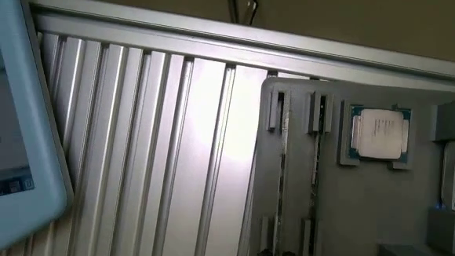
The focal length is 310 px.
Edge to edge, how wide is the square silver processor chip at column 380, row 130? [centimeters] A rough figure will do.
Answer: 5 centimeters.
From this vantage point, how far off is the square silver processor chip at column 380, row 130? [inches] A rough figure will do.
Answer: 10 inches.
